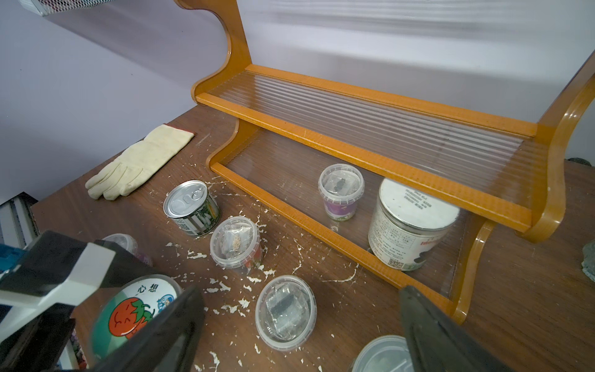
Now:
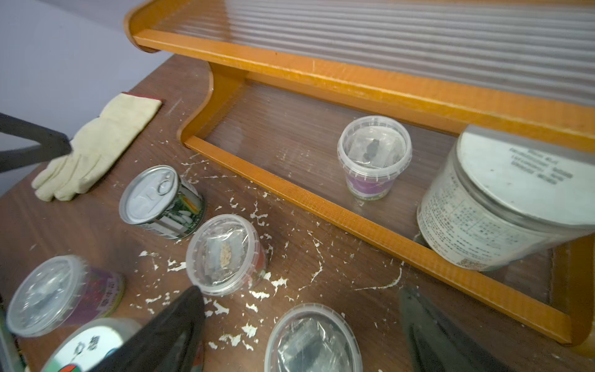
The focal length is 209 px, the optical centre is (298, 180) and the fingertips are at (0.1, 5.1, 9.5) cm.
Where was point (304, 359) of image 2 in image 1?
[281, 306]
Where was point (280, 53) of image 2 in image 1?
[286, 123]
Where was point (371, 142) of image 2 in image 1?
[340, 180]
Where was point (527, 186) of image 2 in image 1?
[408, 208]
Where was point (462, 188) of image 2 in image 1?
[380, 208]
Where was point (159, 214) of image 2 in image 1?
[191, 212]
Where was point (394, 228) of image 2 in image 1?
[353, 241]
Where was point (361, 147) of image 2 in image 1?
[333, 182]
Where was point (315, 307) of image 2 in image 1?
[292, 276]
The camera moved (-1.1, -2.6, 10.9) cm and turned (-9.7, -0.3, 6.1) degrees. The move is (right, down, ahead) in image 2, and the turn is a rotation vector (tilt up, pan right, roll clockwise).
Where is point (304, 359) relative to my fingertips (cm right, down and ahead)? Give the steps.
Same point in image 1: (281, 306)
Lens distortion: small
Corrected for the turn = (281, 306) rotated by (9.7, 0.3, -6.1) degrees = (294, 263)
Disparity in y = 263 - 359 = -96 px
Pixels from centre = 263 - 180 = 83 px
Depth = (focal length · move down - pixels from centre · move ahead) / disparity = (209 · (-2.6) - 83 · 10.9) / (-96) = (-543.4 - 904.7) / (-96) = -1448.1 / (-96) = 15.1 cm
Right of the camera ≈ 0.4 cm
Down from the camera ≈ 12.1 cm
Offset = (right, down, depth) - fingertips = (0.4, 12.1, 15.1) - (0.1, 5.1, 9.5) = (0.3, 7.0, 5.6) cm
Is that point where the fingertips would close? no
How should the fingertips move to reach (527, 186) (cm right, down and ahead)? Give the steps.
Same point in image 1: (408, 208)
Lens distortion: small
Corrected for the turn = (408, 208) rotated by (9.7, 0.3, -6.1) degrees = (409, 161)
Disparity in x = 409 - 527 = -118 px
Pixels from centre = 409 - 298 = 111 px
Depth = (focal length · move right - pixels from centre · move ahead) / disparity = (209 · (-1.1) - 111 · 10.9) / (-118) = (-229.9 - 1209.9) / (-118) = -1439.8 / (-118) = 12.2 cm
Right of the camera = (x - centre x) · depth / focal length = (527 - 298) · 12.2 / 209 = 13.4 cm
Down from the camera = (y - centre y) · depth / focal length = (186 - 180) · 12.2 / 209 = 0.4 cm
Offset = (right, down, depth) - fingertips = (13.4, 0.4, 12.2) - (0.1, 5.1, 9.5) = (13.3, -4.7, 2.7) cm
Is that point where the fingertips would close? no
